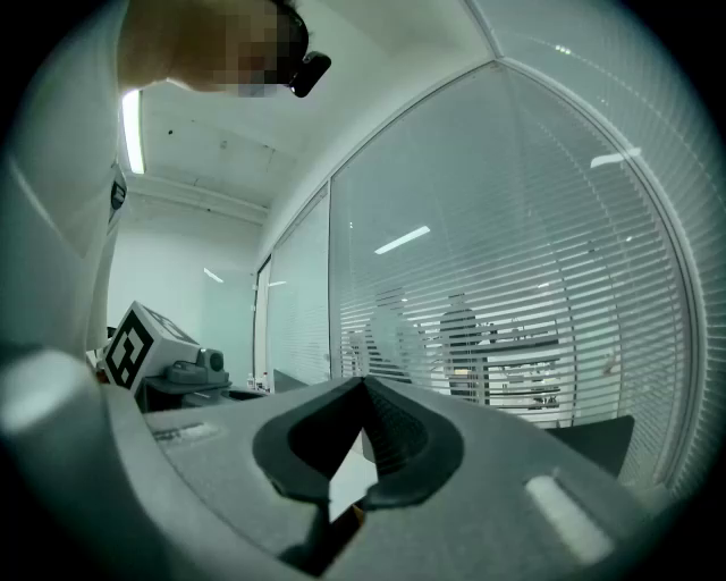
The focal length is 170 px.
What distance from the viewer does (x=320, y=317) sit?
0.92 meters

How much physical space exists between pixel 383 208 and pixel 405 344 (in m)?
0.56

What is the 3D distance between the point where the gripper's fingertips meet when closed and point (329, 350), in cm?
75.8

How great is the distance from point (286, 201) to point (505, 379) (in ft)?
7.64

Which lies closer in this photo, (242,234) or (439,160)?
(439,160)

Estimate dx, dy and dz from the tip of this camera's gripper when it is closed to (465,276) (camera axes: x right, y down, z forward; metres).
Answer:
(0.288, -0.085, 0.319)

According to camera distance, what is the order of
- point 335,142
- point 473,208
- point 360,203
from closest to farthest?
point 473,208, point 360,203, point 335,142

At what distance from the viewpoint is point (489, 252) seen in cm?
38.6

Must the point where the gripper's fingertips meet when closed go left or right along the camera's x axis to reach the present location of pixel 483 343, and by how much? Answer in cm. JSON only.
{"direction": "right", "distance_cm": 30.7}

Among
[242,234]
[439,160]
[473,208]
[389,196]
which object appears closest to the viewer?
[473,208]

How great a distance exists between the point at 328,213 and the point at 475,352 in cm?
108.9

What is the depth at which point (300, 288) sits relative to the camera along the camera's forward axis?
1.18m

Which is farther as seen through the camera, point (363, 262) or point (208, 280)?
point (208, 280)

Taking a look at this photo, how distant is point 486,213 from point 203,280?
2.95 metres

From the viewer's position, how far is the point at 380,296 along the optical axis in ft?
2.08

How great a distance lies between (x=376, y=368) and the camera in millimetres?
588

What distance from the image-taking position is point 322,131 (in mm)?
1526

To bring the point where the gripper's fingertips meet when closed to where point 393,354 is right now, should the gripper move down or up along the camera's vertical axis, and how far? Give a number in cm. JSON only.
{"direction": "down", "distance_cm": 17.2}

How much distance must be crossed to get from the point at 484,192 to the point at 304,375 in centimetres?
122.1

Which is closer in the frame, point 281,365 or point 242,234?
point 281,365

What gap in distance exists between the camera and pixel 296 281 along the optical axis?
1.24 metres

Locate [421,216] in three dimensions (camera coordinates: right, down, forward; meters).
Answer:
(0.206, -0.253, 0.559)

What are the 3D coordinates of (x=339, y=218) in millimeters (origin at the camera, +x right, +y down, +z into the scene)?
(-136, -408, 957)

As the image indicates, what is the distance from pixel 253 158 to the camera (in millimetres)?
1702

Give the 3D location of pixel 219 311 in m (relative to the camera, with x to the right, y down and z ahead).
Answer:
(-1.943, 0.320, 1.910)

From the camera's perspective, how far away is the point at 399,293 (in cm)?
57.6

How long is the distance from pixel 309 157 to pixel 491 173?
1972 mm
